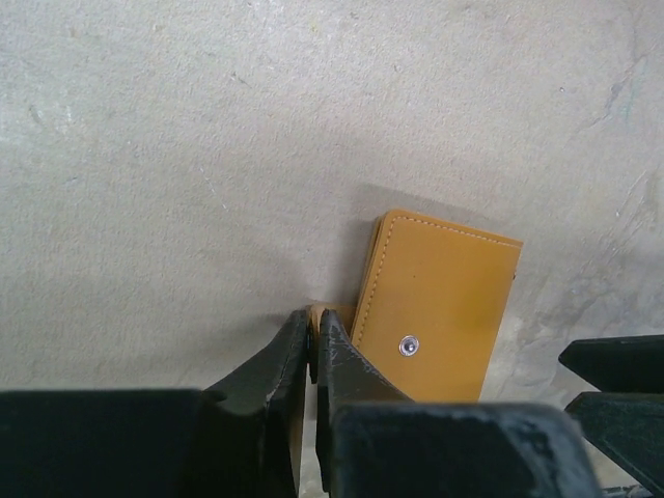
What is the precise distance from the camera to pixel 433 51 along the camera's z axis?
0.533ft

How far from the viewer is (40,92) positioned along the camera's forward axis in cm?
12.0

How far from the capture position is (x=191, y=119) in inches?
5.36

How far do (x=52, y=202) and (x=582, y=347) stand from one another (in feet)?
0.695

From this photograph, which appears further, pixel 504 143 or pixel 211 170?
pixel 504 143

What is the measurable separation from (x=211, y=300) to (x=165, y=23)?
95 mm

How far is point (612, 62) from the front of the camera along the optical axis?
7.79 inches

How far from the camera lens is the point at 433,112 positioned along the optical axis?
0.552 ft

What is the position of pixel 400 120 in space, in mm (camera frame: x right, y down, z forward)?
(26, -53, 164)

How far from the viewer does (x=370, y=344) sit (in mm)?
159

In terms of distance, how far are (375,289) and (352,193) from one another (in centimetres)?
4.0

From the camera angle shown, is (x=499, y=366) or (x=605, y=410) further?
(x=499, y=366)

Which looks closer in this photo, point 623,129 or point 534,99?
point 534,99

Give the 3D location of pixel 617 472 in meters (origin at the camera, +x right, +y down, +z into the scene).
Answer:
(0.192, 0.150, 0.273)

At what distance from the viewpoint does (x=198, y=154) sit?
139 millimetres

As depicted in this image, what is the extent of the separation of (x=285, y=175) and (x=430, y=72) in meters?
0.074

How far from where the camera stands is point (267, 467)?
0.055m
